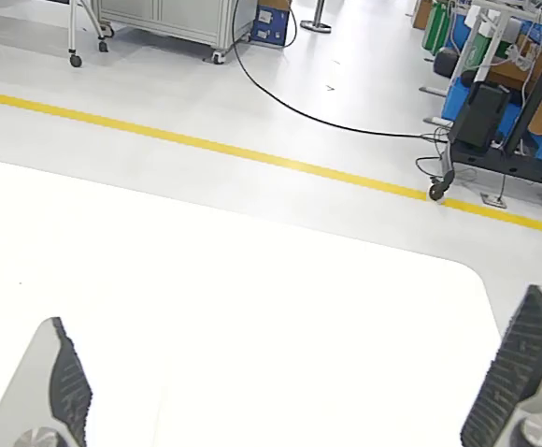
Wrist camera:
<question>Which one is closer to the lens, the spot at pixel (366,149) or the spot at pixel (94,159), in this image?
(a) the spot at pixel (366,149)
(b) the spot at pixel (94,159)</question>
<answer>b</answer>
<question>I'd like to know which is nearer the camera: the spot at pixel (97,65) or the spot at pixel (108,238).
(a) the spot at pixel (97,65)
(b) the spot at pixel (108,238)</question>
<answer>b</answer>
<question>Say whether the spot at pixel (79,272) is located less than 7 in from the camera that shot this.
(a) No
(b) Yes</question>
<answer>a</answer>
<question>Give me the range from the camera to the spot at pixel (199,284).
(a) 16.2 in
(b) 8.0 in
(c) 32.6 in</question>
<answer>a</answer>
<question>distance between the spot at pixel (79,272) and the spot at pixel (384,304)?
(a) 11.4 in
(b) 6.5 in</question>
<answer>a</answer>
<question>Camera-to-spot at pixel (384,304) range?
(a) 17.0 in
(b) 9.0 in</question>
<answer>a</answer>
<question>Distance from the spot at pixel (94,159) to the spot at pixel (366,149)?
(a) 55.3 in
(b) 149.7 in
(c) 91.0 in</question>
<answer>a</answer>
